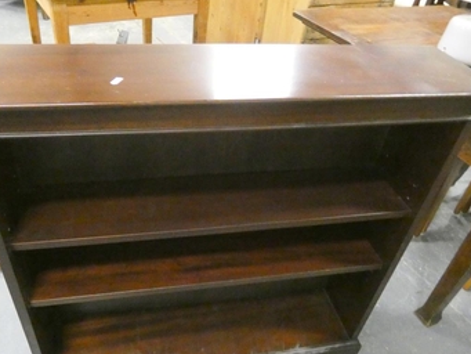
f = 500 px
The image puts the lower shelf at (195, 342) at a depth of 1.5 m.
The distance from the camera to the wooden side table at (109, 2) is 2.1 m.
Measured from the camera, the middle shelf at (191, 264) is 1.3 m away.
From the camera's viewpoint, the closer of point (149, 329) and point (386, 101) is point (386, 101).
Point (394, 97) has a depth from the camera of 1.0 m.
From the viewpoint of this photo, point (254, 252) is 1.3 m away.
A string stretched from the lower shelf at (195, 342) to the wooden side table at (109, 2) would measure 1.5 m.
